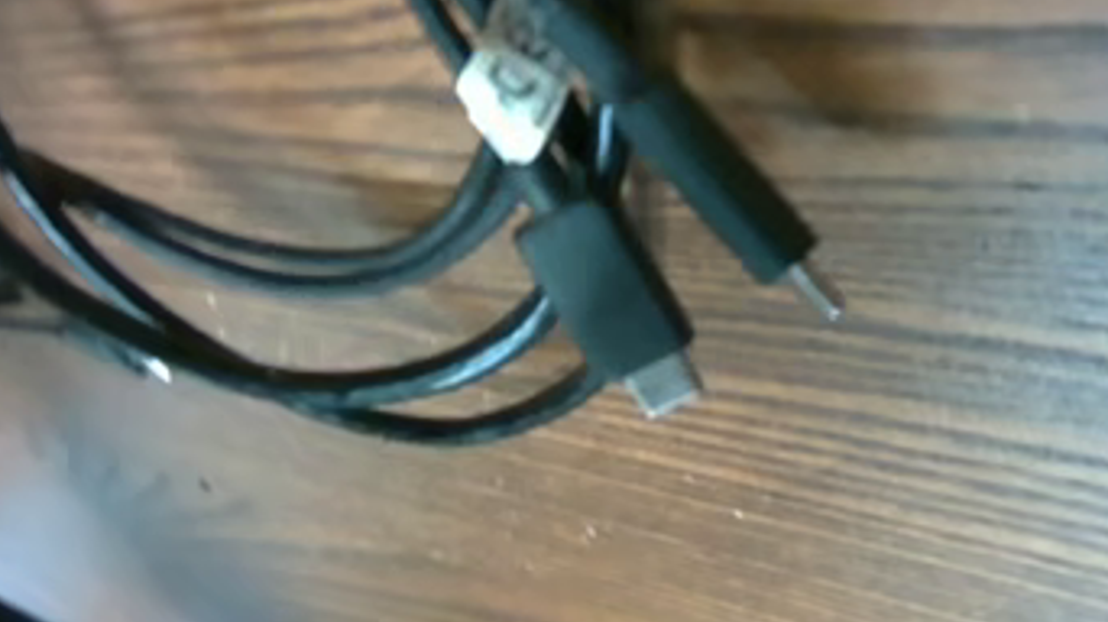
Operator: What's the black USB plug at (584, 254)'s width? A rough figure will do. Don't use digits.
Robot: twelve millimetres
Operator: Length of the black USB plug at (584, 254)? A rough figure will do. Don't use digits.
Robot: twenty-seven millimetres
